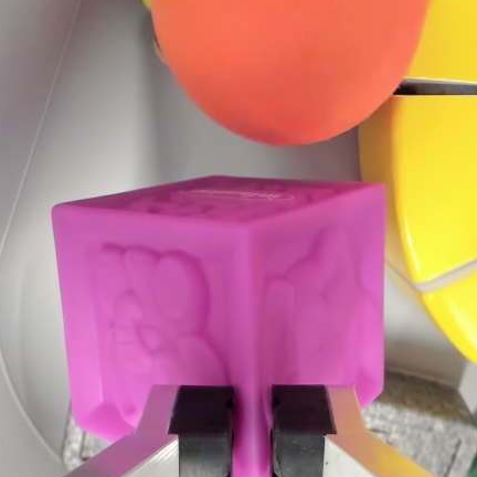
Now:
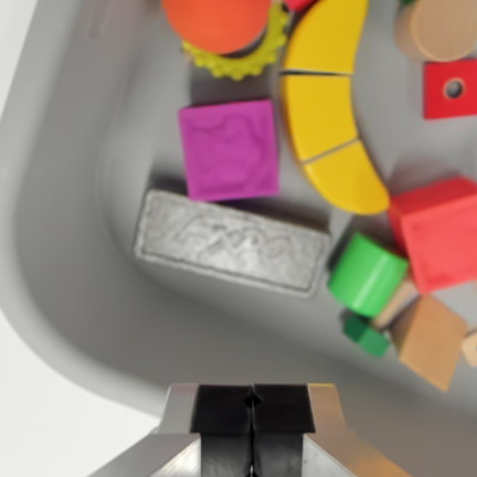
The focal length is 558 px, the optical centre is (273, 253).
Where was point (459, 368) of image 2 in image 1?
out of view
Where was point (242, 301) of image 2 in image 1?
out of view
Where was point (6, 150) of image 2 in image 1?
out of view
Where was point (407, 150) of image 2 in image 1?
out of view
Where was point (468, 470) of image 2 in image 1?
out of view
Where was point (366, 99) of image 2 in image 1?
out of view
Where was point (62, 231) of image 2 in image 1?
out of view
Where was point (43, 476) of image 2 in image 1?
out of view
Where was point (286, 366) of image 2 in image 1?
out of view
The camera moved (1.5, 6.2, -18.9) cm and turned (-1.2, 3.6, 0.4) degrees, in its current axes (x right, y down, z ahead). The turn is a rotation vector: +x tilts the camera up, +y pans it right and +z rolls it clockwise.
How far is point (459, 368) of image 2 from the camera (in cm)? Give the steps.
Same point in image 1: out of view, so can't triangulate
Estimated depth ≈ 43.5 cm
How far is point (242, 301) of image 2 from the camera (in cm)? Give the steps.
Same point in image 1: out of view, so can't triangulate
Estimated depth ≈ 40.7 cm
